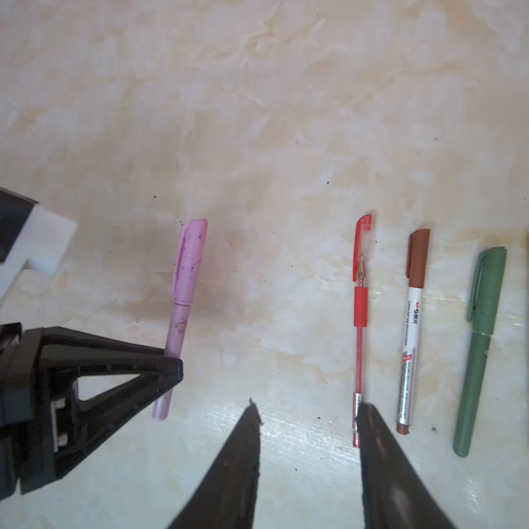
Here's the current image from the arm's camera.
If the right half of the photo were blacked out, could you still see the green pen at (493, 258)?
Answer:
no
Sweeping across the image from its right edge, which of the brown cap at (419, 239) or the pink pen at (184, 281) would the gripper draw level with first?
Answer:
the brown cap
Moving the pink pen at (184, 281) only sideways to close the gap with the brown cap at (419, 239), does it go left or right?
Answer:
right
